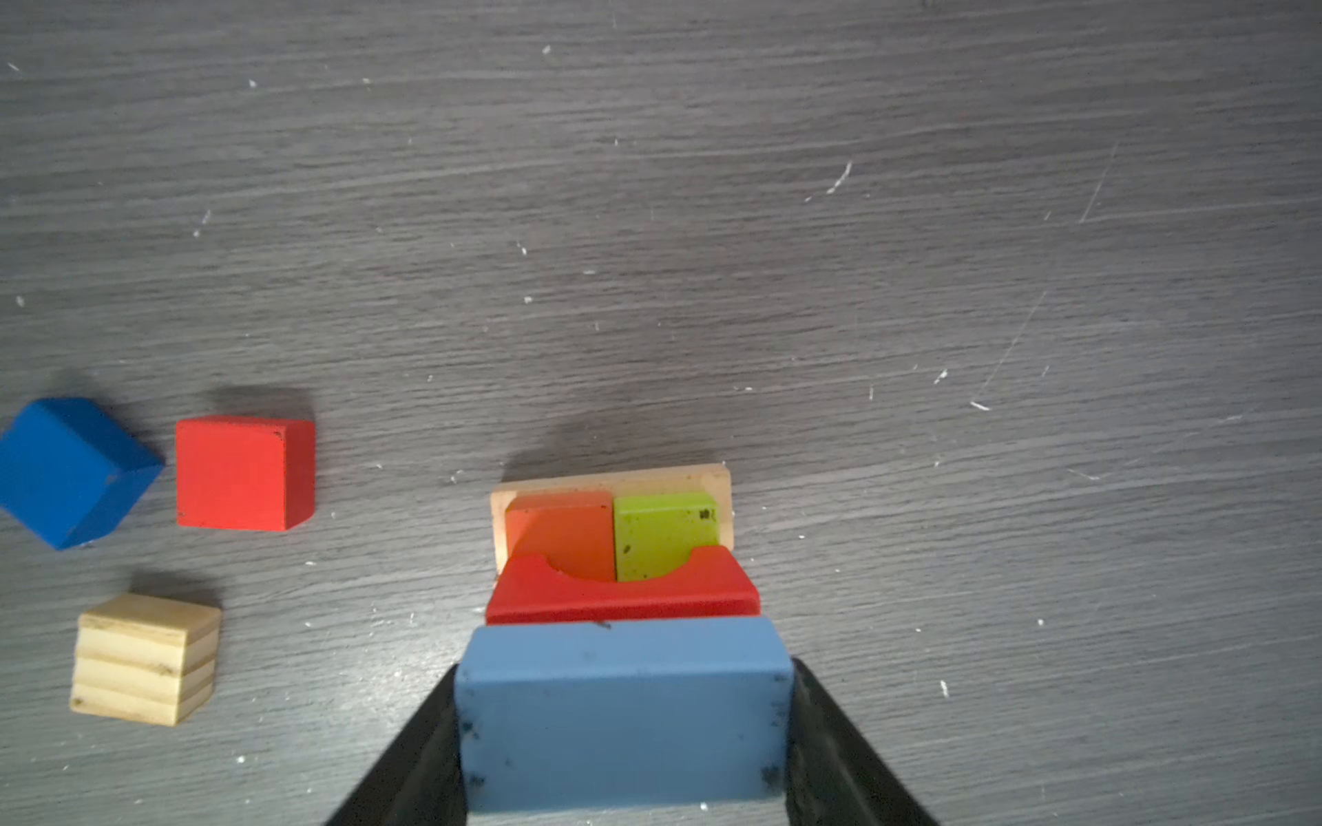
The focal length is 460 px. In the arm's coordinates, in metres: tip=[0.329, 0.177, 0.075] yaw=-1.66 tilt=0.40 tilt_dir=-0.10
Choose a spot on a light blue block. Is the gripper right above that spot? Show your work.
Light blue block: at (622, 687)
Spot straight below the gripper: (633, 678)
Error right in the image ~ -0.002 m
Error up in the image ~ 0.012 m
Image right, in the arm's axes = (cos(yaw), sin(yaw)) = (cos(-1.66), sin(-1.66)) = (-0.089, -0.996)
Image up, in the arm's axes = (-sin(yaw), cos(yaw)) = (0.996, -0.089)
Move = error right * image right + error up * image up = -0.002 * (-0.089, -0.996) + 0.012 * (0.996, -0.089) = (0.012, 0.001) m
Goal = tip + move = (0.329, 0.177) + (0.012, 0.001) = (0.341, 0.178) m
Length of the move = sqrt(0.012**2 + 0.001**2) = 0.012 m
Lined up (within 0.02 m)? 0.012 < 0.02, so yes
